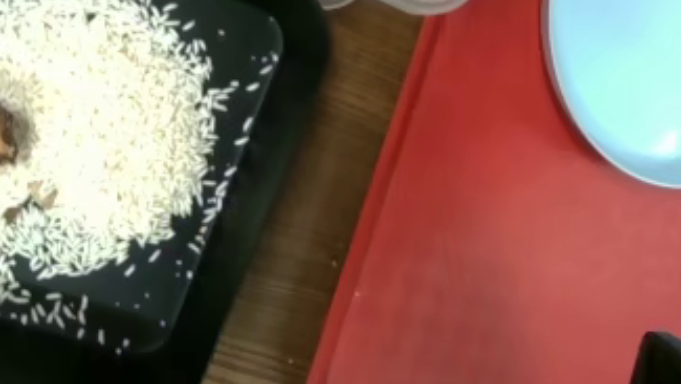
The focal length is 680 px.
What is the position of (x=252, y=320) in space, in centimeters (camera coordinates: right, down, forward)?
(-4.2, 6.0, 32.8)

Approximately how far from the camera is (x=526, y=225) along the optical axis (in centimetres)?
36.2

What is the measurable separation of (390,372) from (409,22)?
0.575 ft

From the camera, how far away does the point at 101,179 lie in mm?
286

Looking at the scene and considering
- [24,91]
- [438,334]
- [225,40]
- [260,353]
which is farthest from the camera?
[438,334]

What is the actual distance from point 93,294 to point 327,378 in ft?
0.398

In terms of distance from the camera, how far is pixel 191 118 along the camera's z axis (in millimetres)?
293

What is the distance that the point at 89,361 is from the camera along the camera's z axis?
0.981ft

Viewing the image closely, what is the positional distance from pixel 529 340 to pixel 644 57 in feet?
0.530

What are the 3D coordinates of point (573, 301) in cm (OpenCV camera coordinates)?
(12.6, 5.8, 38.2)

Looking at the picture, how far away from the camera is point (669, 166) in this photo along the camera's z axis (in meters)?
0.371

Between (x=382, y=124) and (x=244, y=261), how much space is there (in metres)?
0.092

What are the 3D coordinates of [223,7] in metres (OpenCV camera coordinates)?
(-0.051, -0.080, 0.286)

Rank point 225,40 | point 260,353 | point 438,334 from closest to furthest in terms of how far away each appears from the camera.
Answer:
point 225,40, point 260,353, point 438,334

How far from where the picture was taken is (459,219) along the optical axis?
13.71 inches

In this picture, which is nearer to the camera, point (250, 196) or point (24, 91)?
point (24, 91)

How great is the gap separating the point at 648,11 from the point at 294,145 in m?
0.203

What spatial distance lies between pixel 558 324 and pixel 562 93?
12.8 cm

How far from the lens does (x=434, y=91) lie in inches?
12.92

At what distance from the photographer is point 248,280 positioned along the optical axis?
32.2cm

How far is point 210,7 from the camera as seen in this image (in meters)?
0.285

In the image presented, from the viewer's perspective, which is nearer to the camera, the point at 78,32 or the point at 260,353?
the point at 78,32
